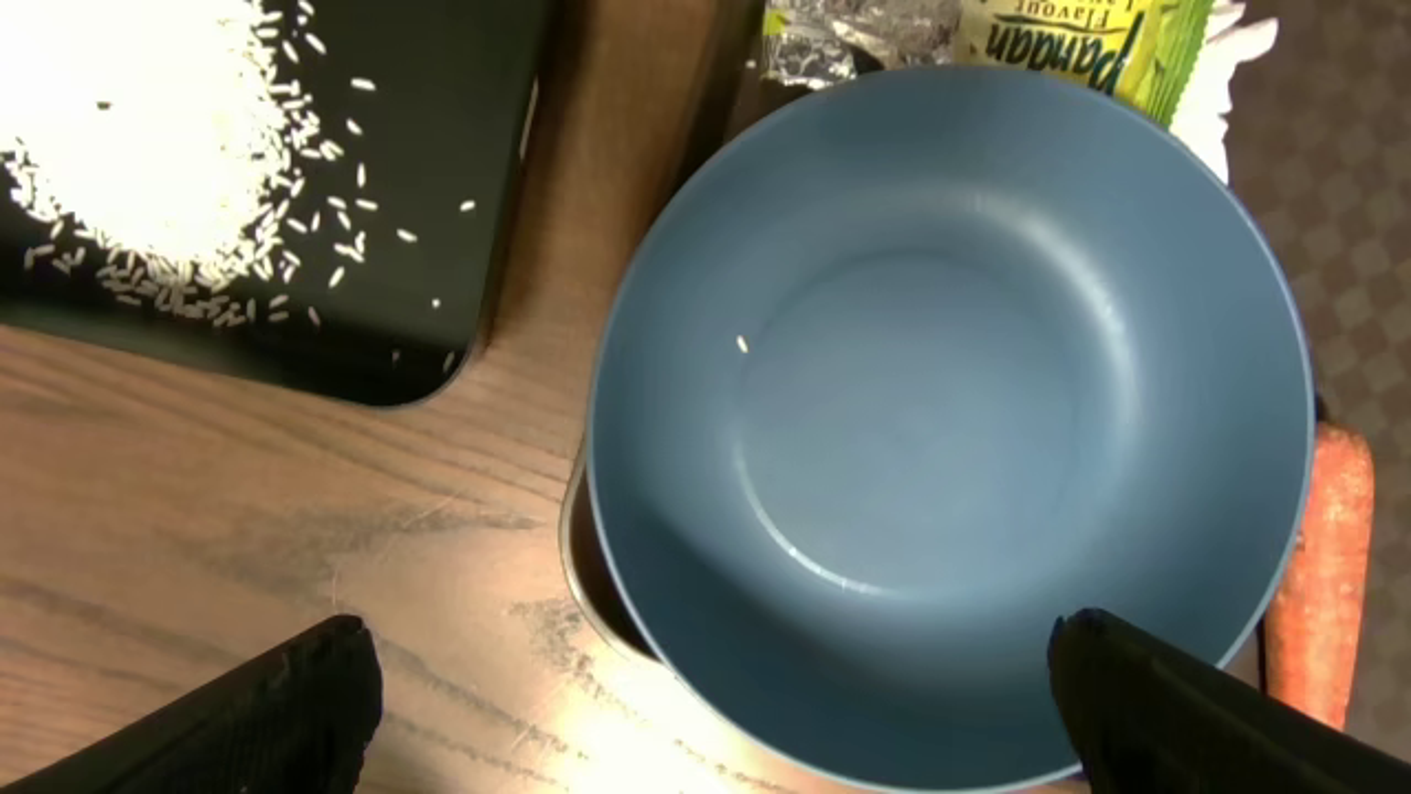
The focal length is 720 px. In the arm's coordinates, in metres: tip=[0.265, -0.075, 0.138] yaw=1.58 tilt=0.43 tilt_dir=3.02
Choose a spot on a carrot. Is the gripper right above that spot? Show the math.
Carrot: at (1315, 609)
Spot straight below the gripper: (682, 490)
Gap right in the image ≈ 0.206 m
Gap up in the image ≈ -0.038 m
Image right, in the arm's axes = (cos(yaw), sin(yaw)) = (cos(1.58), sin(1.58)) = (-0.009, 1.000)
Image up, in the arm's axes = (-sin(yaw), cos(yaw)) = (-1.000, -0.009)
Move = gap right * image right + gap up * image up = 0.206 * (-0.009, 1.000) + (-0.038) * (-1.000, -0.009) = (0.036, 0.206) m
Target = tip + move = (0.265, -0.075) + (0.036, 0.206) = (0.301, 0.131) m
Length of the move = sqrt(0.036^2 + 0.206^2) = 0.209 m
Lined up (within 0.02 m)? 0.209 >= 0.02, so no
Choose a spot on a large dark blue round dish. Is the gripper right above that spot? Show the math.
Large dark blue round dish: at (953, 417)
Spot straight below the gripper: (682, 490)
Gap right in the image ≈ 0.091 m
Gap up in the image ≈ 0.023 m
Image right, in the arm's axes = (cos(yaw), sin(yaw)) = (cos(1.58), sin(1.58)) = (-0.009, 1.000)
Image up, in the arm's axes = (-sin(yaw), cos(yaw)) = (-1.000, -0.009)
Move = gap right * image right + gap up * image up = 0.091 * (-0.009, 1.000) + 0.023 * (-1.000, -0.009) = (-0.024, 0.091) m
Target = tip + move = (0.265, -0.075) + (-0.024, 0.091) = (0.241, 0.016) m
Length of the move = sqrt((-0.024)^2 + 0.091^2) = 0.094 m
Lined up (within 0.02 m)? 0.094 >= 0.02, so no
